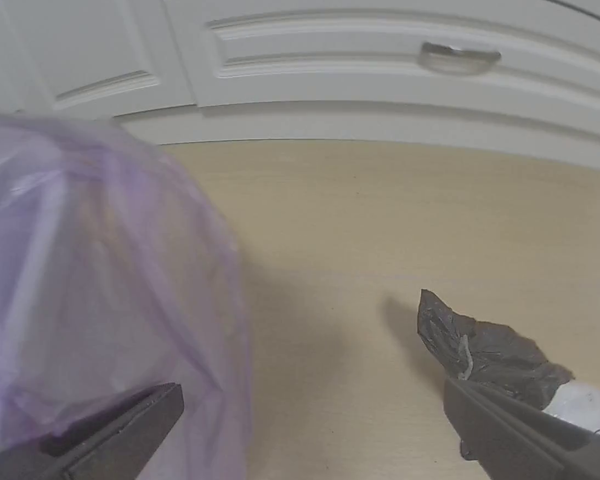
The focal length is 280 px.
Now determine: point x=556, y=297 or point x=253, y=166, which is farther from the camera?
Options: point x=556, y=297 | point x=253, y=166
point x=253, y=166
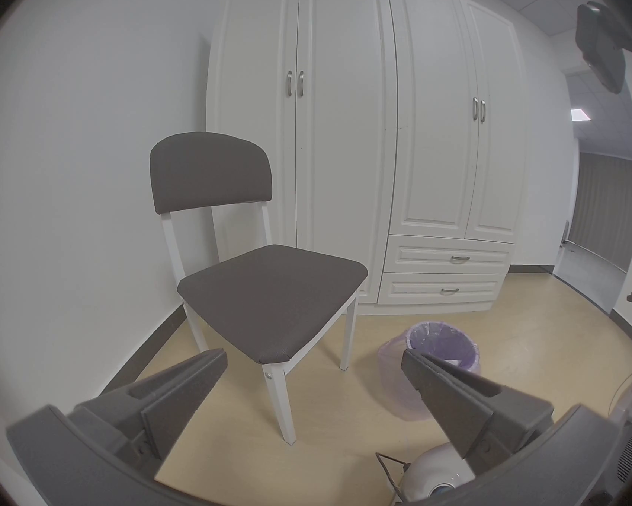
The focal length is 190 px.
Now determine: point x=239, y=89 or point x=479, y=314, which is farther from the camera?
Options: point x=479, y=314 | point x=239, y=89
point x=479, y=314
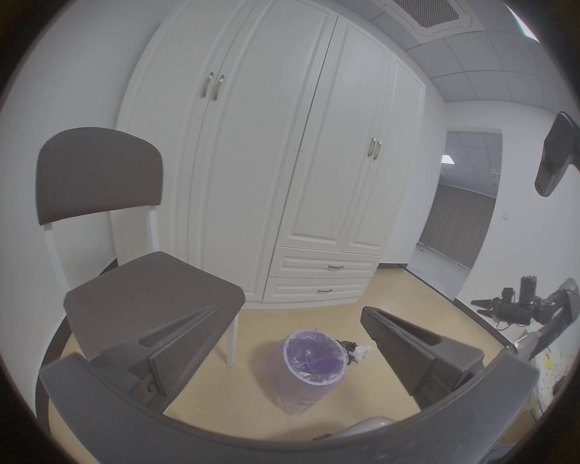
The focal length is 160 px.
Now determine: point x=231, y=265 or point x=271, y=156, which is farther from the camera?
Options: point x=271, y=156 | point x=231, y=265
point x=231, y=265
